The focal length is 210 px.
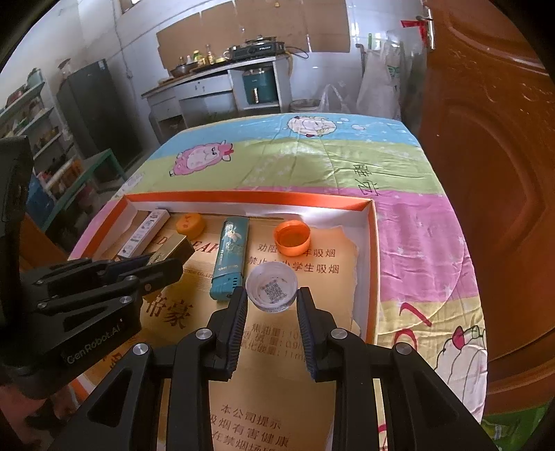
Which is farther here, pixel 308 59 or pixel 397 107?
pixel 308 59

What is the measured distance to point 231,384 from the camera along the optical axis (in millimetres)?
113

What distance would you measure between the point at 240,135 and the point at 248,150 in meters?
0.075

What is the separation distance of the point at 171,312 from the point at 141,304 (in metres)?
0.056

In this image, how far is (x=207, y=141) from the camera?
1.225 ft

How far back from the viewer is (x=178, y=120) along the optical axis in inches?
60.80

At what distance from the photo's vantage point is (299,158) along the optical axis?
270mm

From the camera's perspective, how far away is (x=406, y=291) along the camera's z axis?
0.452ft

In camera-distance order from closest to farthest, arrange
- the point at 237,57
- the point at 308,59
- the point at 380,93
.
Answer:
the point at 380,93 → the point at 237,57 → the point at 308,59

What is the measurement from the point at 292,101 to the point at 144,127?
6.120 ft

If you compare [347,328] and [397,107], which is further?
[397,107]

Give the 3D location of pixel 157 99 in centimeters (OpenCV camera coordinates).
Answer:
(-98.4, -117.1, 133.2)

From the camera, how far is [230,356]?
72mm

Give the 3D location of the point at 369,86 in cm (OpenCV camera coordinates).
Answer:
(54.5, -86.0, 90.5)

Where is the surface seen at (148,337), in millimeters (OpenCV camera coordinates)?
(-101, 80, 138)

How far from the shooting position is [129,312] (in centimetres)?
8.1

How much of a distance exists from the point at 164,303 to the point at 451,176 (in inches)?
29.12

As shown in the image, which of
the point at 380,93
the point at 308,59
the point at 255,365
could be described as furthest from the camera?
the point at 308,59

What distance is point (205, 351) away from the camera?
7.1 centimetres

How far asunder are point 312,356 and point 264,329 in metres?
0.068

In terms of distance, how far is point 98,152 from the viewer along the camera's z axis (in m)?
1.608

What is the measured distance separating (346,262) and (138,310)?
14.2 centimetres

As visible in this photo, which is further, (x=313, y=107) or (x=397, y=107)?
(x=313, y=107)
